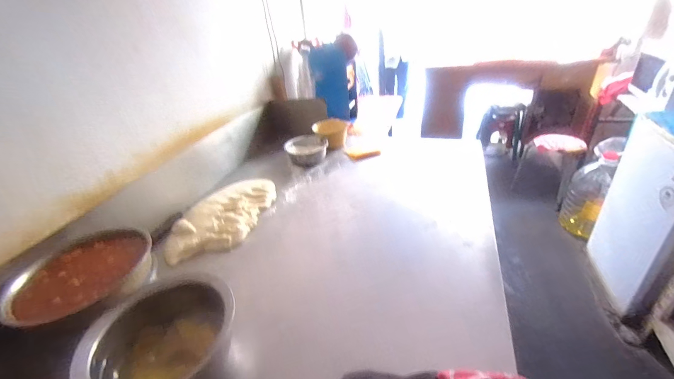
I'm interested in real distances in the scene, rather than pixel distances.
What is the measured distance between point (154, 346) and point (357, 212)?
0.61 m

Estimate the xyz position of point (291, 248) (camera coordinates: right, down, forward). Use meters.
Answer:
(-0.128, 0.165, 0.874)

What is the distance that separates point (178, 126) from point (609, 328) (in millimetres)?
2083

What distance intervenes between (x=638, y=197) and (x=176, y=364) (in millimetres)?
1887

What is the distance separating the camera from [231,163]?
1.36 metres

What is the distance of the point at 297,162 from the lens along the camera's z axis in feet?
4.27

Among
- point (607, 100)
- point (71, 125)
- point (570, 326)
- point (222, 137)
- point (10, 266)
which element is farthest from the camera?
point (607, 100)

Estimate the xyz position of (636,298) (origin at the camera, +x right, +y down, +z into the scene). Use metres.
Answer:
(1.307, 0.477, 1.359)

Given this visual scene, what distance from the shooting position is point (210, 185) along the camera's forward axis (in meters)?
1.26

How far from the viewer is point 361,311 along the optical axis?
725mm

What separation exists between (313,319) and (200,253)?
1.280 ft

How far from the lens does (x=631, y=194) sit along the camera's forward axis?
1.48 meters

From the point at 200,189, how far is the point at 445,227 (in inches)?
35.80

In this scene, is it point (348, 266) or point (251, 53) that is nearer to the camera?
point (348, 266)

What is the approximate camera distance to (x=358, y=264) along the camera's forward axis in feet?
2.65

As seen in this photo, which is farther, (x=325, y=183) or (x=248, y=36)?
(x=248, y=36)

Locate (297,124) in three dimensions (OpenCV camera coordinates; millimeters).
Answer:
(-206, -341, 1636)

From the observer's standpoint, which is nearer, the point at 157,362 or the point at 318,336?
the point at 157,362

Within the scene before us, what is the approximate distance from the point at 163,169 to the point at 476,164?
1.13 m

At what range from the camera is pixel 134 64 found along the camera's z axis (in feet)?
3.14

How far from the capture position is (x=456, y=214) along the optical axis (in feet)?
3.11

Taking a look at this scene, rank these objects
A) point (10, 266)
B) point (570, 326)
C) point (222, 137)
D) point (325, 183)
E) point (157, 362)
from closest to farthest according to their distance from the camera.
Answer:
point (157, 362), point (10, 266), point (325, 183), point (222, 137), point (570, 326)

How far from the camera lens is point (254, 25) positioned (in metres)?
1.43
